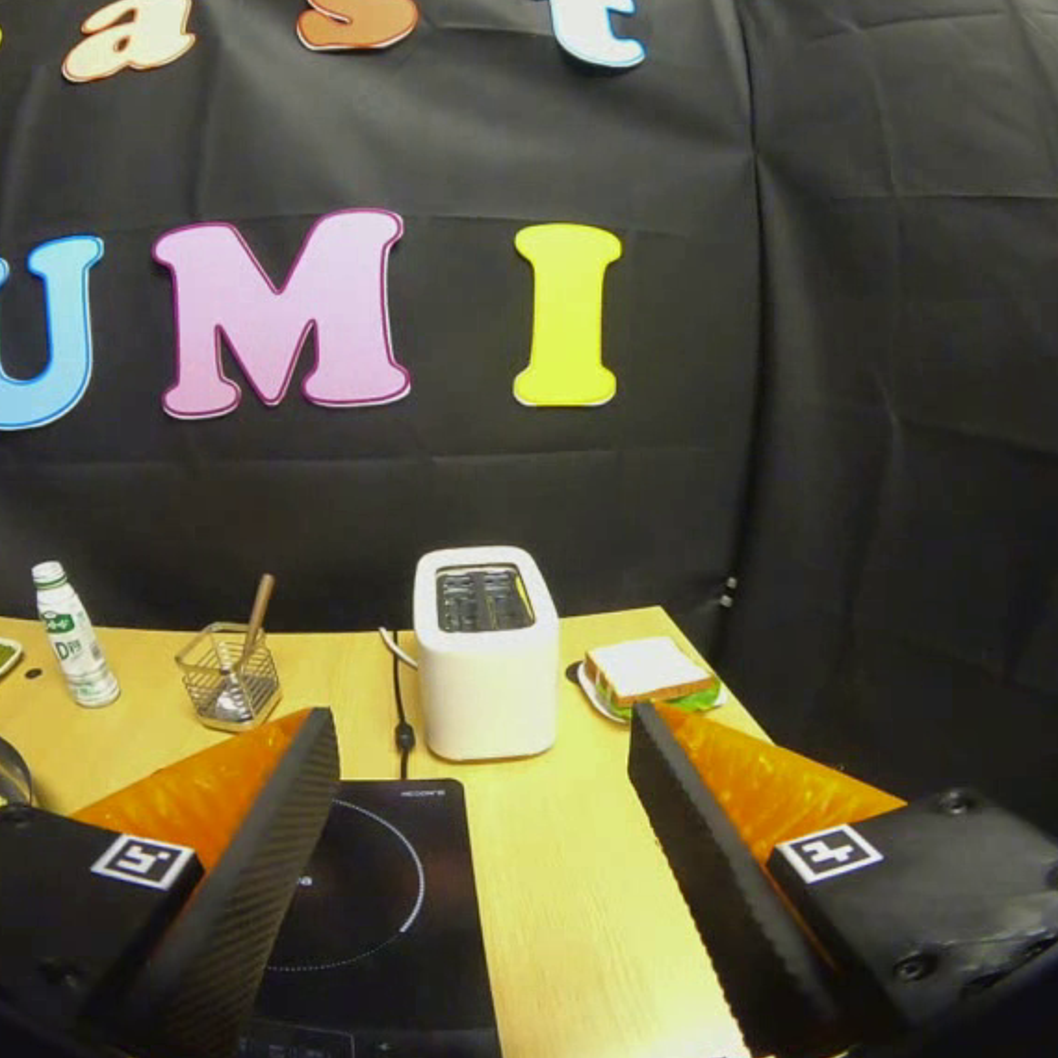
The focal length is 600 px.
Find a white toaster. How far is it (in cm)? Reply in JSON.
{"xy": [481, 600], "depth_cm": 55.4}
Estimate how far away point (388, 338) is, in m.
0.860
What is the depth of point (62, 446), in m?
0.784
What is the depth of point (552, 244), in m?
0.871
